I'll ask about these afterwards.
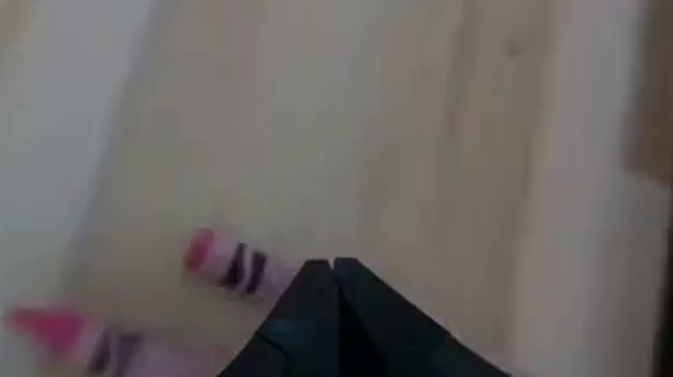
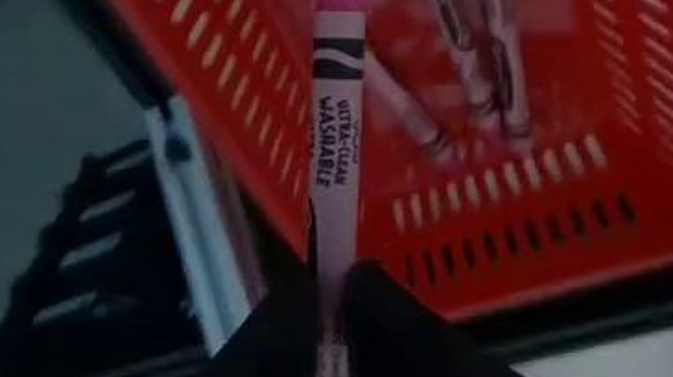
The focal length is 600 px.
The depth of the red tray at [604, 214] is 0.19 m.
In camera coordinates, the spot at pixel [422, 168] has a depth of 0.21 m.
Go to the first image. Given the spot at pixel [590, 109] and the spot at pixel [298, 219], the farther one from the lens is the spot at pixel [590, 109].
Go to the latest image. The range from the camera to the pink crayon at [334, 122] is 0.10 m.
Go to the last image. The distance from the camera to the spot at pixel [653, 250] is 0.18 m.
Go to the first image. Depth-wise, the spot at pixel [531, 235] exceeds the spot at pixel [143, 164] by 0.02 m.
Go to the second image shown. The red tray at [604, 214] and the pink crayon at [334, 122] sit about 0.13 m from each other.
